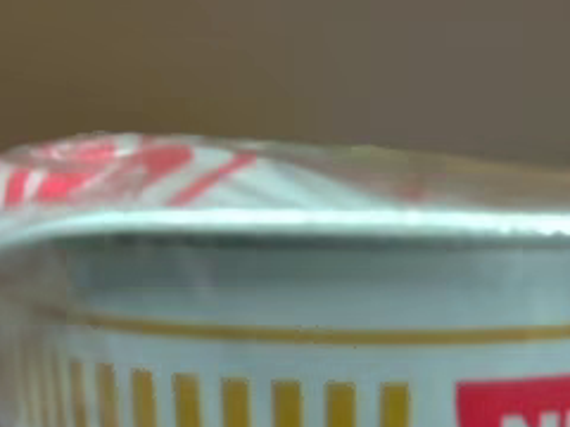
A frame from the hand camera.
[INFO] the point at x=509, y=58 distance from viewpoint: 229 mm
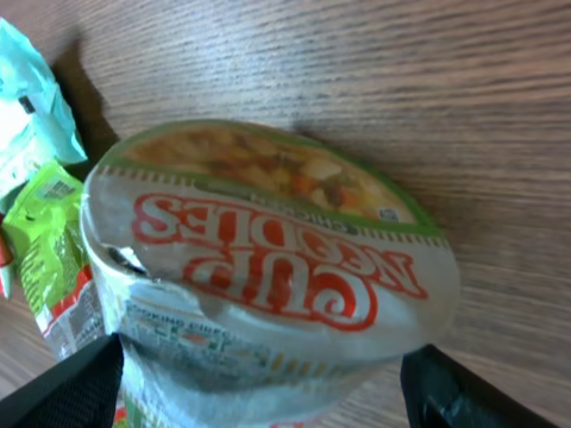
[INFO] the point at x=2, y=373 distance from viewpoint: 396 mm
